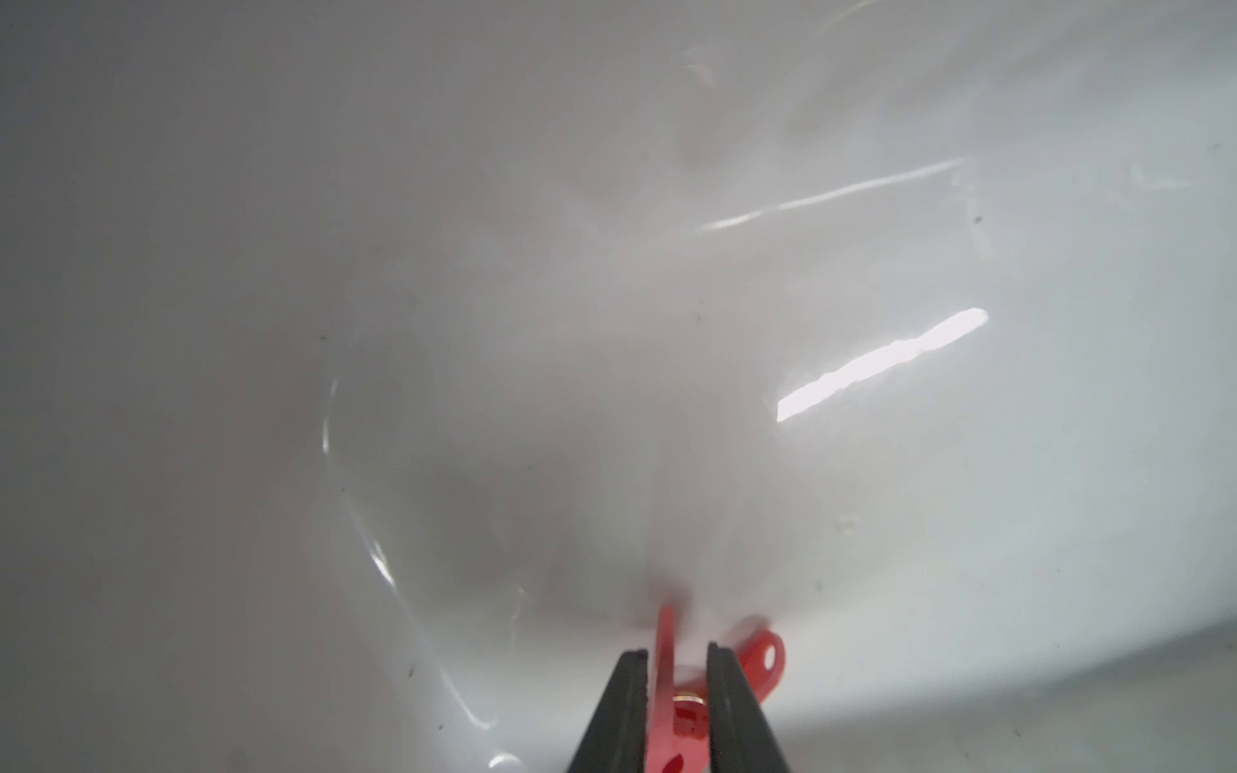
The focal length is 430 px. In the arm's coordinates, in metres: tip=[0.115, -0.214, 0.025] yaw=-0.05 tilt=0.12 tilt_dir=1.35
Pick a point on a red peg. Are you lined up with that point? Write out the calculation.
Red peg: pixel (680, 733)
Going straight down, the gripper lands at: (644, 603)
Offset right in the image: about 0.008 m
Offset up in the image: about -0.018 m
Image right, in the arm's axes = (cos(yaw), sin(yaw)) = (cos(-0.05), sin(-0.05)) = (0.999, -0.050)
Image up, in the arm's axes = (-sin(yaw), cos(yaw)) = (0.050, 0.999)
Move = offset right * image right + offset up * image up = 0.008 * (0.999, -0.050) + (-0.018) * (0.050, 0.999) = (0.007, -0.018) m
Target = tip + move = (0.115, -0.214) + (0.007, -0.018) = (0.122, -0.232) m
Distance to move = sqrt(0.007^2 + (-0.018)^2) = 0.019 m
Lined up (within 0.02 m)? 0.019 < 0.02, so yes
